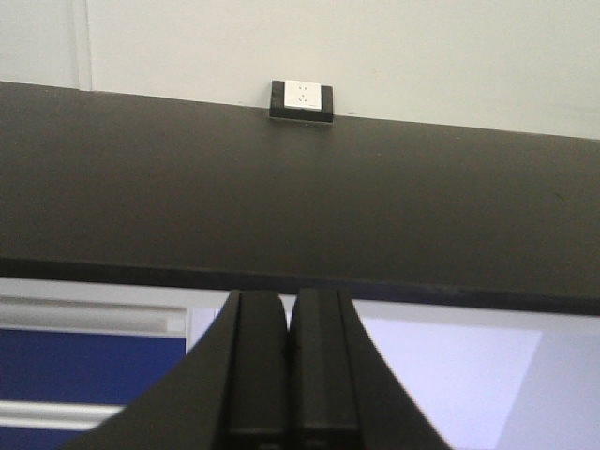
### Which is nearer in depth, the spot at (317, 397) or the spot at (345, 59)?
The spot at (317, 397).

### What's the z-distance of the spot at (67, 381) from the camera? Roughly is fine.
55 centimetres.

### Distance of the spot at (97, 362) from the lens? Roughly is fine.
54 centimetres.

### Of the spot at (22, 350) and the spot at (263, 22), which is a longer way from the camera?
The spot at (263, 22).

